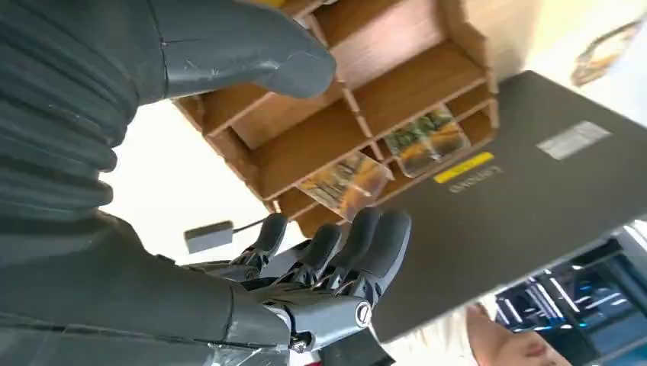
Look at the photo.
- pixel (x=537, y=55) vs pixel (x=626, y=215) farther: pixel (x=537, y=55)
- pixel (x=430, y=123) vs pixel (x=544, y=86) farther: pixel (x=544, y=86)
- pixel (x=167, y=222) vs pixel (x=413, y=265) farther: pixel (x=167, y=222)
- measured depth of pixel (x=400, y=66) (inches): 11.0
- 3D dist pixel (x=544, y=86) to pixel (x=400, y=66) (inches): 11.2
